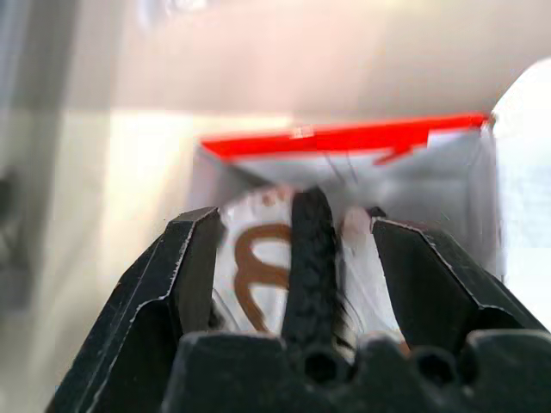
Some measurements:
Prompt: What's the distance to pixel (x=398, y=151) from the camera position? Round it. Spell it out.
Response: Sixteen centimetres.

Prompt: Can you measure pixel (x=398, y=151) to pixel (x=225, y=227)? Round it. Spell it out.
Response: Nine centimetres.

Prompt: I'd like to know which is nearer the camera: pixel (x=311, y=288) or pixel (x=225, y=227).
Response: Pixel (x=311, y=288).

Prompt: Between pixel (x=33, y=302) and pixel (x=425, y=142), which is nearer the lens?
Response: Pixel (x=425, y=142).

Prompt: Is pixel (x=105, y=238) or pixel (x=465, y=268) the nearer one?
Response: Pixel (x=465, y=268).

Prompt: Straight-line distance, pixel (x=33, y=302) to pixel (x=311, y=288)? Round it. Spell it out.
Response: Thirty centimetres.

